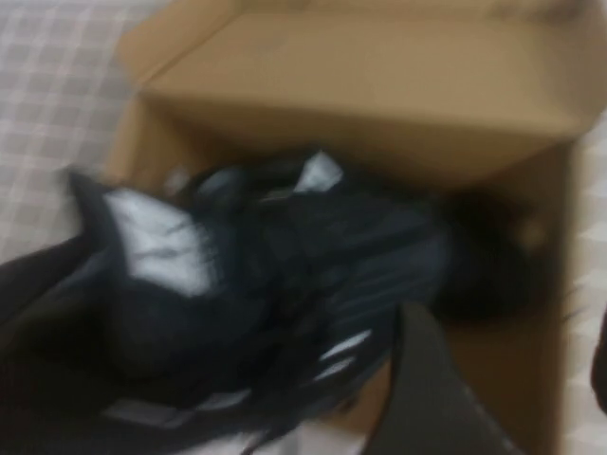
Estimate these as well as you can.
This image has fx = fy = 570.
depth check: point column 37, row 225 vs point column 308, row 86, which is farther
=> point column 37, row 225
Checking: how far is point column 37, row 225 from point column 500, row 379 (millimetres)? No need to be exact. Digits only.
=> 451
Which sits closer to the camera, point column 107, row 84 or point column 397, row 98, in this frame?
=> point column 397, row 98
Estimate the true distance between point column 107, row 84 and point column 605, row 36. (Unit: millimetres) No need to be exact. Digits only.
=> 473
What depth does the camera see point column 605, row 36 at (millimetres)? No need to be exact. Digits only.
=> 413
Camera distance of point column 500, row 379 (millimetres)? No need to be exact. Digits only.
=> 413
